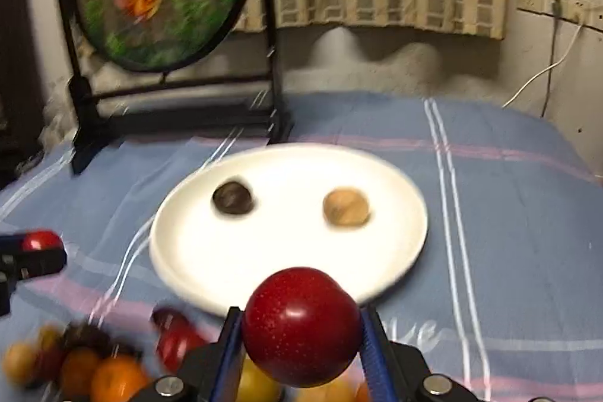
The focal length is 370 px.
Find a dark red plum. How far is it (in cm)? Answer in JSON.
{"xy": [302, 325], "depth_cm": 10.0}
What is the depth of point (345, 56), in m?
1.028
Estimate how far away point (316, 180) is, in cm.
40.9
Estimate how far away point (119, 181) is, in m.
0.456
